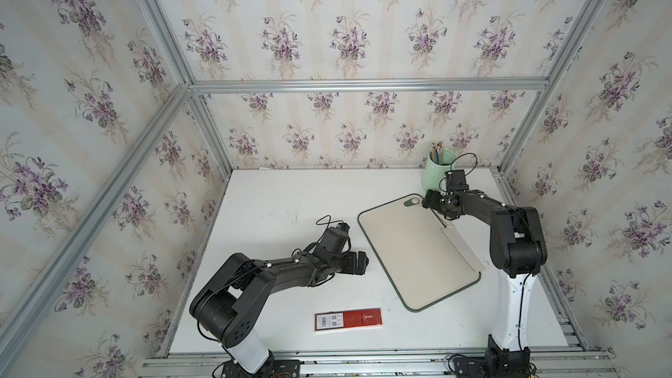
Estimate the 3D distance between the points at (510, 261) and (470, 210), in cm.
19.6
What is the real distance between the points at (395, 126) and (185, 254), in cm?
87.7
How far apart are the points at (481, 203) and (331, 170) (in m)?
0.702
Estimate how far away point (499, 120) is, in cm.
110.6
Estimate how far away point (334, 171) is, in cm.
125.6
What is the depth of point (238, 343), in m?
0.478
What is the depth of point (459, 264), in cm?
94.6
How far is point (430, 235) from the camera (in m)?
1.010
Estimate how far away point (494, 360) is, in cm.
66.3
